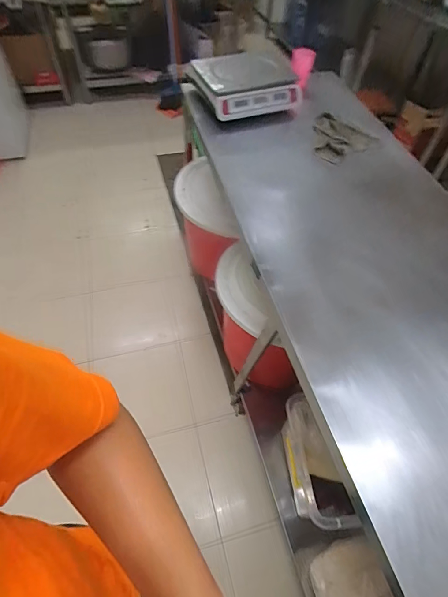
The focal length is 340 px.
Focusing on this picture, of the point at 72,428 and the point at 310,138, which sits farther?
the point at 310,138

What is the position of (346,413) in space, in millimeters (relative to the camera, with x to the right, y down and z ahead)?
(330, 310, 907)

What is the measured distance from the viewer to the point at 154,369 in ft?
5.195

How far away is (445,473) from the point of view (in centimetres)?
84.6

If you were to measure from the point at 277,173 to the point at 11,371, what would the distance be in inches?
42.55

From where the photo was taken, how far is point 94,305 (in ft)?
5.843

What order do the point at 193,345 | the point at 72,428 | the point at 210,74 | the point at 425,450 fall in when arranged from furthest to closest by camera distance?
1. the point at 193,345
2. the point at 210,74
3. the point at 425,450
4. the point at 72,428

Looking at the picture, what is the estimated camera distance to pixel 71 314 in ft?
5.836

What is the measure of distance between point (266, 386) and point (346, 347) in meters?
0.537

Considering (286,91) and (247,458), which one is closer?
(286,91)

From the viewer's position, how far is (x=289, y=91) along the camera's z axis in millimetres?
1190

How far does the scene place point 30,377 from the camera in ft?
0.723

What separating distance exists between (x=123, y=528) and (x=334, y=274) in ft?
2.473

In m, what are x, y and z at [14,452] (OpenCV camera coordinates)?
(-0.136, 0.100, 0.219)

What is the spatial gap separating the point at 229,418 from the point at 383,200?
101.1 centimetres

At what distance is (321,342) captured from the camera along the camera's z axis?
0.863m

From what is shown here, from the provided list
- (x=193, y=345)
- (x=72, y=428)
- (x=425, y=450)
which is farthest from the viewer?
(x=193, y=345)

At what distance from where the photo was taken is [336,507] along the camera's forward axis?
1007 mm

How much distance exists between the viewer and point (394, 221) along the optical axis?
1.070 metres

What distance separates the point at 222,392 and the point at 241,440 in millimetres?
219

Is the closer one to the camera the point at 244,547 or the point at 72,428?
the point at 72,428

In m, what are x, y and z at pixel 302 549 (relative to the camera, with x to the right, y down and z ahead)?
(0.265, 0.845, 1.131)

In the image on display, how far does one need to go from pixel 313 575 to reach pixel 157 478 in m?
0.964
